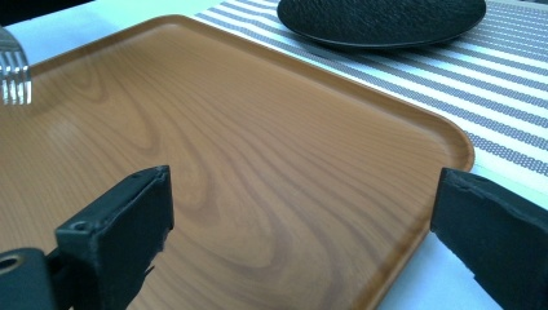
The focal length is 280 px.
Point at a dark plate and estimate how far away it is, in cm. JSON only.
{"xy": [357, 23], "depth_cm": 30.2}
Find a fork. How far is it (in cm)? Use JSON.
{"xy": [16, 87], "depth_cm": 25.9}
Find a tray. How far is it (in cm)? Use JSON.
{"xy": [305, 158], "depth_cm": 18.3}
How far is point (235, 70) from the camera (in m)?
0.267
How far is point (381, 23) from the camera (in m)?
0.299
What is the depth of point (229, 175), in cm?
18.0
